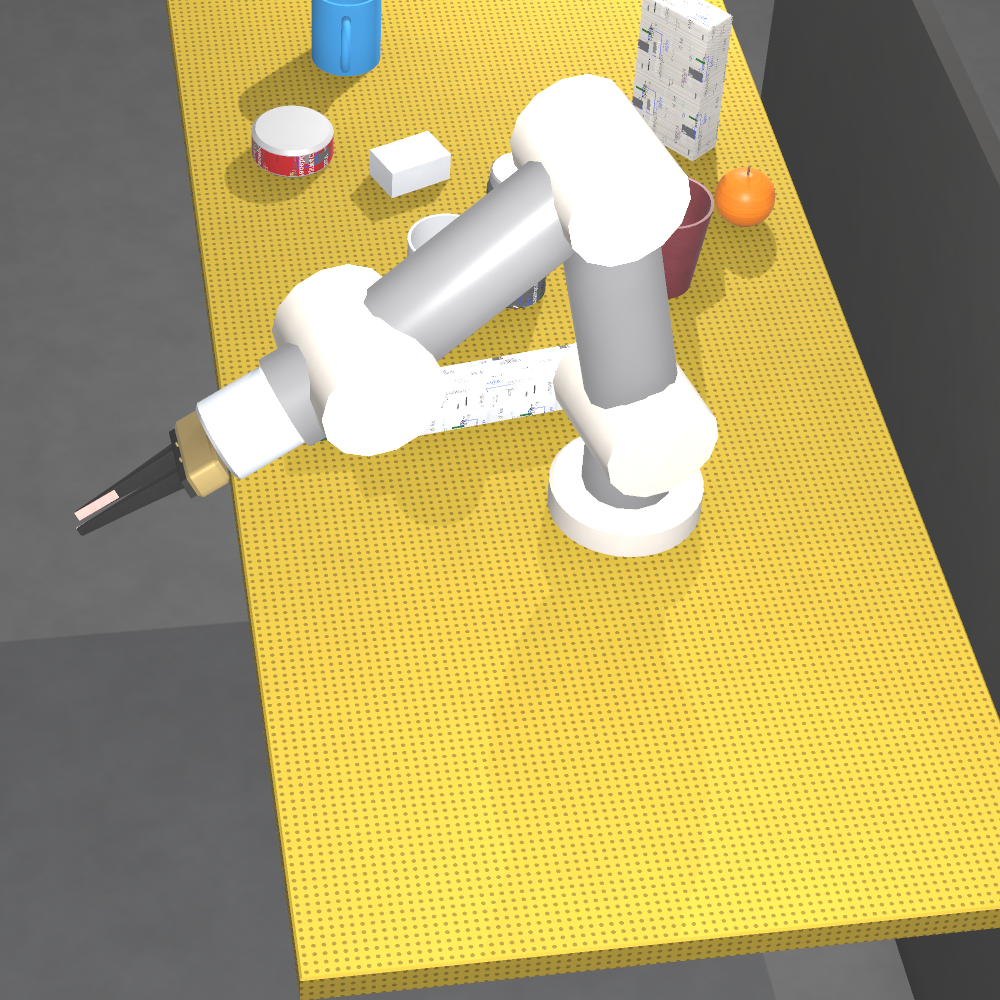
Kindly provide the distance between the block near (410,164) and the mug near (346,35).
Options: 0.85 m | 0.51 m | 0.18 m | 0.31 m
0.18 m
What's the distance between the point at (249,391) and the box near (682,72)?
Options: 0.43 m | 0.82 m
0.82 m
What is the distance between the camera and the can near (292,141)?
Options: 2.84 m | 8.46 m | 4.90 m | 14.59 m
2.84 m
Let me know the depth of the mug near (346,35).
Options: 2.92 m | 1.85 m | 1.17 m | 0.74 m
2.92 m
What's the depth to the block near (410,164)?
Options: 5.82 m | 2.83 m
2.83 m
